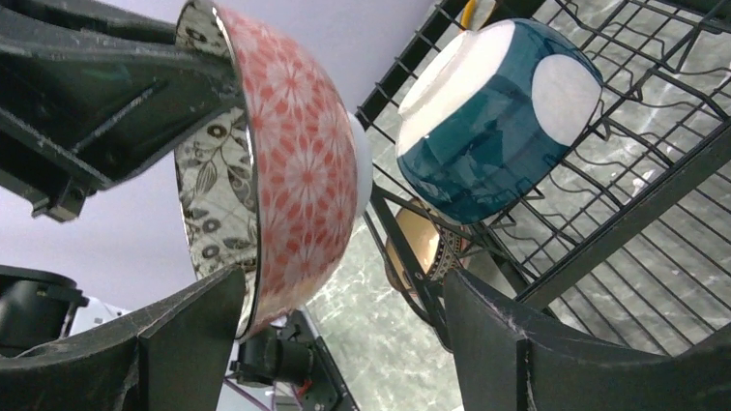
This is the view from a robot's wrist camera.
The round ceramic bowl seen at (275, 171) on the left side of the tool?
yes
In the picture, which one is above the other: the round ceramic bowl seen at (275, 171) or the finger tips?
the round ceramic bowl seen at (275, 171)
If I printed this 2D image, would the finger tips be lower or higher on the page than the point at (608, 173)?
lower
